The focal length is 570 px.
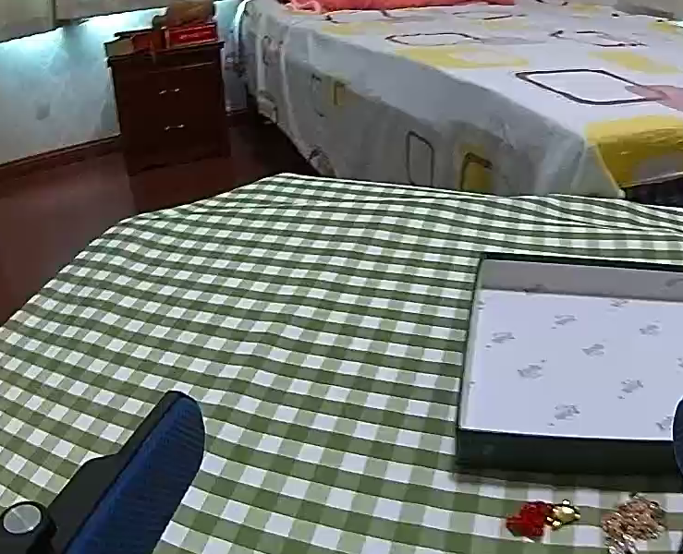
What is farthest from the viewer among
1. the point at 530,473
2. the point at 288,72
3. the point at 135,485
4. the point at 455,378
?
the point at 288,72

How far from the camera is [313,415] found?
384mm

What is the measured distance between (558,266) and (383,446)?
0.230 metres

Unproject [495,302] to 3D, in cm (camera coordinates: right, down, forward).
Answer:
(13.1, 2.2, 47.4)

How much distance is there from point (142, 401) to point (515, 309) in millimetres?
309

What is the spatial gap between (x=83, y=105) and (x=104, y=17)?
40.6 cm

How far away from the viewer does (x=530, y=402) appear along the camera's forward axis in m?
0.373

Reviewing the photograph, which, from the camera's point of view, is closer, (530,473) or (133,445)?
(133,445)

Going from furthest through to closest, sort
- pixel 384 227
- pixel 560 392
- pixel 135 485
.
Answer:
1. pixel 384 227
2. pixel 560 392
3. pixel 135 485

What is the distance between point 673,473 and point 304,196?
0.562m

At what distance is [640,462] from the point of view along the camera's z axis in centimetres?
29.6

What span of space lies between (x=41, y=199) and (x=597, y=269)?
2.204 metres

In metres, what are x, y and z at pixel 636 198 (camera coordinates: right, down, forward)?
(0.407, -0.108, 0.709)

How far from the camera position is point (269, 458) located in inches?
13.90

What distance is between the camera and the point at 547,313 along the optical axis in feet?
1.491

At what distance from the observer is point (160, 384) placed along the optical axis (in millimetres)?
419

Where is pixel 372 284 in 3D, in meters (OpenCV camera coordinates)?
(0.028, 0.007, 0.516)

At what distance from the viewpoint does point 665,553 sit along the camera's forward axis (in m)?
0.254

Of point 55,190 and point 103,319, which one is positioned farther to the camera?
point 55,190

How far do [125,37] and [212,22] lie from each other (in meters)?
0.359

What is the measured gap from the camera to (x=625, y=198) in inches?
26.15

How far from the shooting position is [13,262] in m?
1.677

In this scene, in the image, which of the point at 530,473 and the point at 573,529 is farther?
the point at 530,473
